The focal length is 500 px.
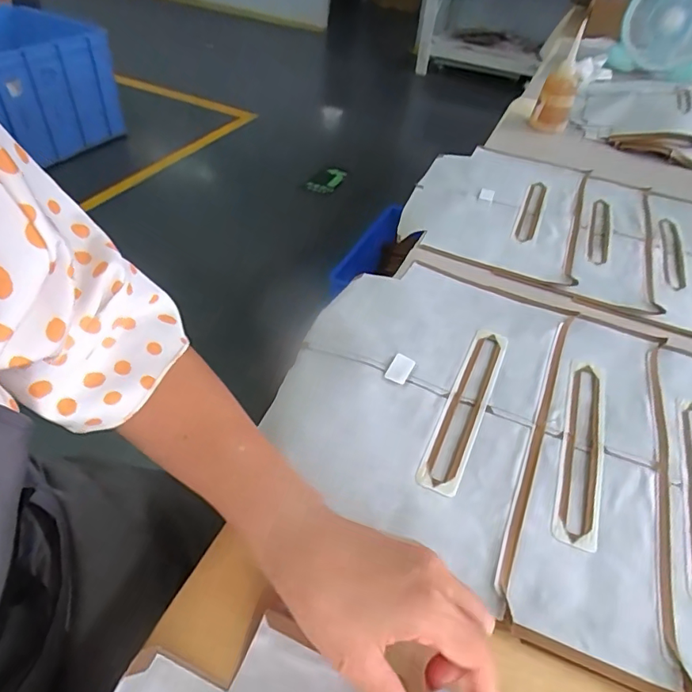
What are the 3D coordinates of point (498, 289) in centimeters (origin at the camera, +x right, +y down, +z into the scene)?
(17.4, -6.5, 57.0)

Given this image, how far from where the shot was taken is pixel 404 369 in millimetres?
452

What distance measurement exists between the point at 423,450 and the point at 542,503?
0.316ft

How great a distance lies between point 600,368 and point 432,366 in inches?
6.73

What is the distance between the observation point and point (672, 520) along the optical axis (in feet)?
1.234

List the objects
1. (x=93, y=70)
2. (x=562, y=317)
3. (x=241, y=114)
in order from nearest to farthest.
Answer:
1. (x=562, y=317)
2. (x=93, y=70)
3. (x=241, y=114)

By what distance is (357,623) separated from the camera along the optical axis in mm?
256

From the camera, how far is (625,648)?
1.032ft

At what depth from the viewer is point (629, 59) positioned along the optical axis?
1132 mm

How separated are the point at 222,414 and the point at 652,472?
340 mm

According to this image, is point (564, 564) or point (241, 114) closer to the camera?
point (564, 564)

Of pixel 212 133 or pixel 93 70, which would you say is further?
pixel 212 133

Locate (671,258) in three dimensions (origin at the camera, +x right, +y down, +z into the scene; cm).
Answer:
(42.0, -11.3, 64.4)

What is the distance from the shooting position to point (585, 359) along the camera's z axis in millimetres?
495

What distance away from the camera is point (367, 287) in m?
0.556

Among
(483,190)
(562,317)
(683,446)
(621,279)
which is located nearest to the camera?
(683,446)

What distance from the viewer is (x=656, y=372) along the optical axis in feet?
1.629

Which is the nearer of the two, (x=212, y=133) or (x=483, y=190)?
(x=483, y=190)

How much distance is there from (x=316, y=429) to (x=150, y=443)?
5.48 inches

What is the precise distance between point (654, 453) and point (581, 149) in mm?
690

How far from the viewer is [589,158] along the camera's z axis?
906mm

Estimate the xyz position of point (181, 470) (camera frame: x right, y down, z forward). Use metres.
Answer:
(-0.104, 0.079, 0.317)

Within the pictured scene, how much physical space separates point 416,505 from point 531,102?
911mm
